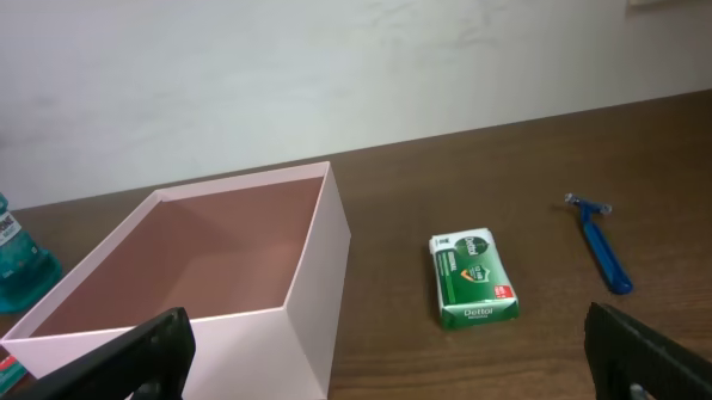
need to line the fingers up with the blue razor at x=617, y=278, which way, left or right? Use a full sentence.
To line up with the blue razor at x=617, y=278, the gripper must shift right.

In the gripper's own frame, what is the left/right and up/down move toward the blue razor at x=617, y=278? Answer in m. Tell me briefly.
Shift 0.182 m right and 0.117 m down.

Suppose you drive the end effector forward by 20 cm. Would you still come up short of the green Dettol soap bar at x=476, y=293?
no

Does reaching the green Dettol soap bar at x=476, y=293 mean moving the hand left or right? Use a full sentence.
Relative to my fingers, the green Dettol soap bar at x=476, y=293 is on my right.

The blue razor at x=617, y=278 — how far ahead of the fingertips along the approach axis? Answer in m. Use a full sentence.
Ignoring sideways offset, the blue razor at x=617, y=278 is ahead of the fingertips along the approach axis by 0.170 m.

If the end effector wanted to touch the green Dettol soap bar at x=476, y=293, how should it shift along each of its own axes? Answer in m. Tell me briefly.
It's 0.071 m right, 0.121 m down and 0.158 m forward.

